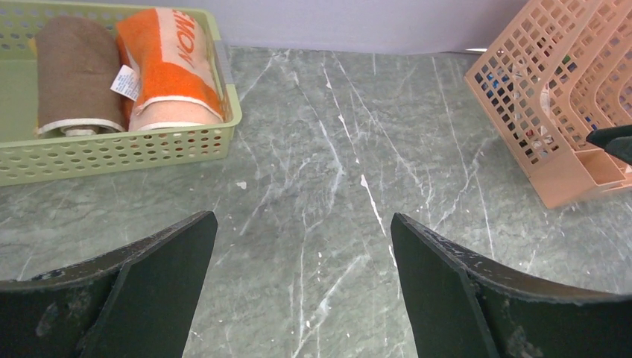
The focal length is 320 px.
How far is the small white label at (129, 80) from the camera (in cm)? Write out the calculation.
Actual span ≈ 3.1 cm
Opposite edges: (123, 94), (134, 71)
Span in the image = √((134 − 123)² + (94 − 71)²) = 25 px
Depth = focal length × actual span / span in the image = 320 × 3.1 / 25 = 39.7 cm
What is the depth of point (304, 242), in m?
0.408
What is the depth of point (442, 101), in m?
0.631
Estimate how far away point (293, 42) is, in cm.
58.1
